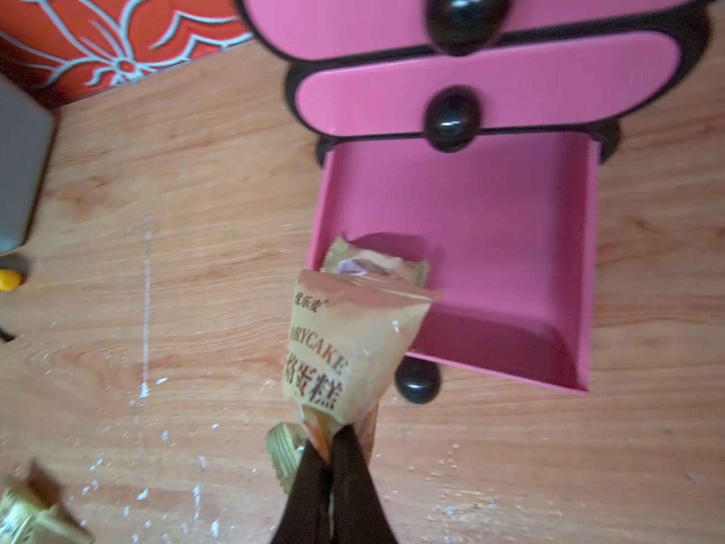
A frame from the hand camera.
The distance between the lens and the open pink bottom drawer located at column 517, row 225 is 229 mm.
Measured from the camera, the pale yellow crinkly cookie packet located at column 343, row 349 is 81 mm away.
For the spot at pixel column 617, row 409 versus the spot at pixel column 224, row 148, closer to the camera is the spot at pixel column 617, row 409.
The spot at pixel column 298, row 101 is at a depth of 182 mm.
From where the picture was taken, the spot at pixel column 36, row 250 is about 339 mm away.
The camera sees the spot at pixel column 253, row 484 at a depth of 228 mm.
